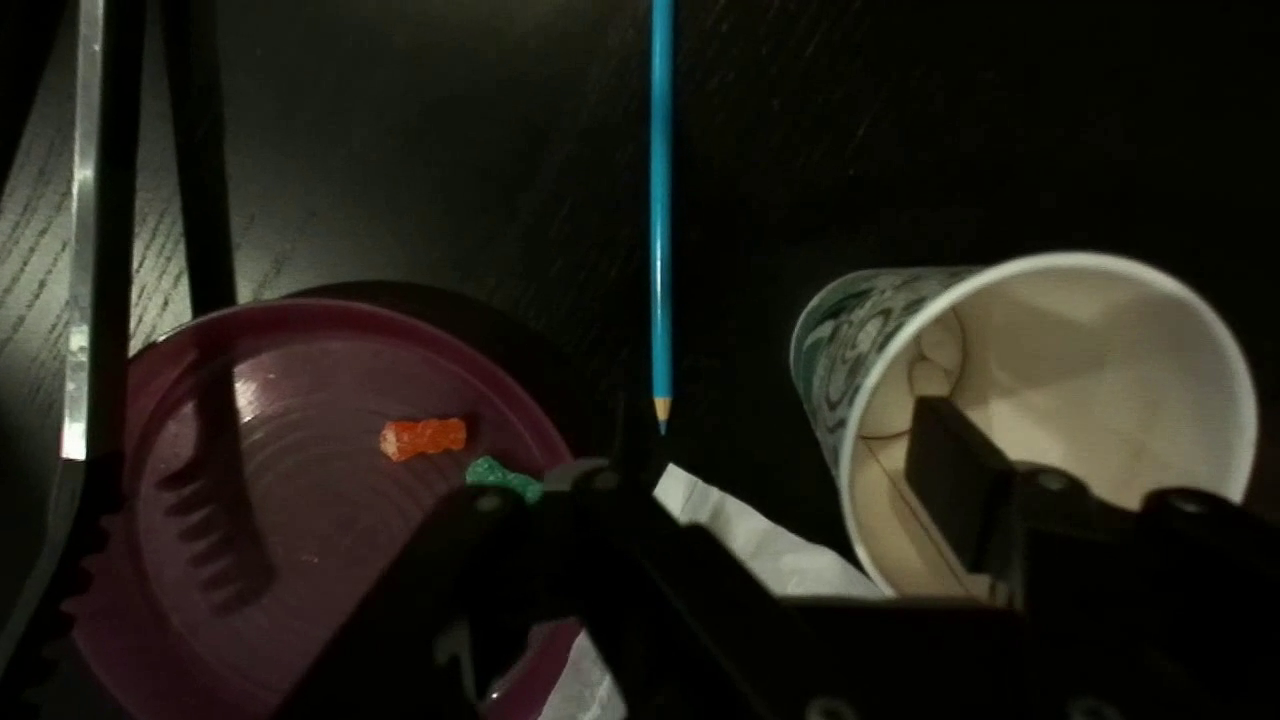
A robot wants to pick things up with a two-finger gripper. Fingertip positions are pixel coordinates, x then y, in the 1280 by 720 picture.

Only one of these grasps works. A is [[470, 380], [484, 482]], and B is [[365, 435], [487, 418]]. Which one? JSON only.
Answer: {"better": "B", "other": "slips"}

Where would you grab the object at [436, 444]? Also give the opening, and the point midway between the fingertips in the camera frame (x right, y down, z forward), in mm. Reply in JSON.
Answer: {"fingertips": [[420, 382], [430, 484]], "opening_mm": 38, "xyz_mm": [-78, 26, 262]}

